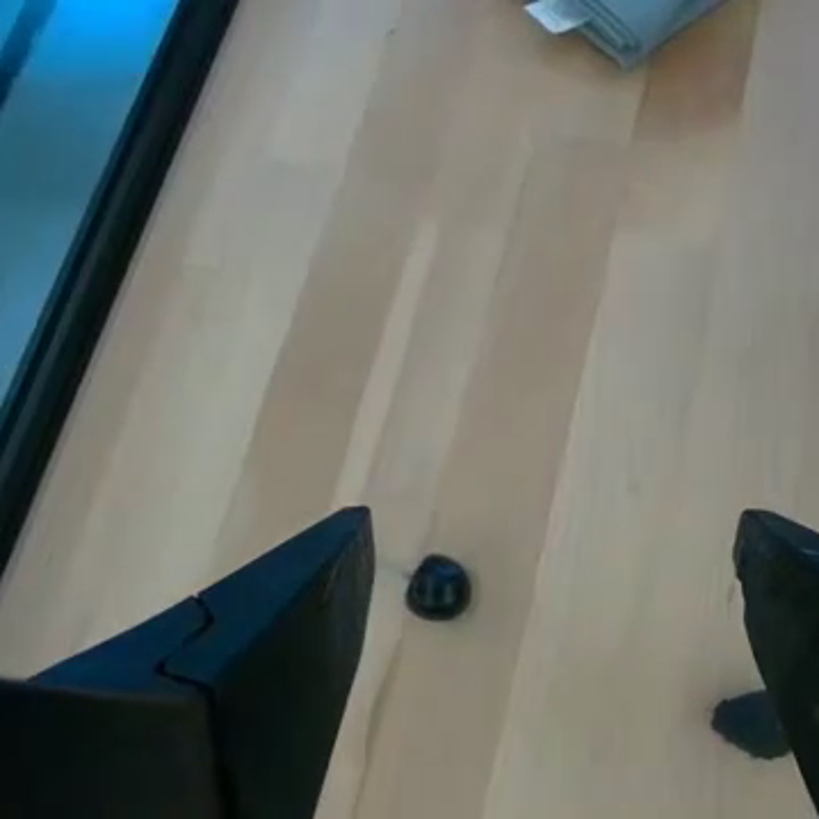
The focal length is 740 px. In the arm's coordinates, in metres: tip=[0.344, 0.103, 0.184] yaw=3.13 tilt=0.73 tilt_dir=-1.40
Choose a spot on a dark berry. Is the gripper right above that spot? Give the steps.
Dark berry: at (434, 592)
Where the gripper would land: (589, 645)
Error right in the image ~ -0.059 m
Error up in the image ~ 0.019 m
Image right, in the arm's axes = (cos(yaw), sin(yaw)) = (cos(3.13), sin(3.13)) = (-1.000, 0.012)
Image up, in the arm's axes = (-sin(yaw), cos(yaw)) = (-0.012, -1.000)
Move = error right * image right + error up * image up = -0.059 * (-1.000, 0.012) + 0.019 * (-0.012, -1.000) = (0.059, -0.020) m
New position = tip + move = (0.344, 0.103) + (0.059, -0.020) = (0.403, 0.083) m
Length of the move = sqrt(0.059**2 + (-0.020)**2) = 0.062 m
Lined up (within 0.02 m)? 0.062 >= 0.02, so no
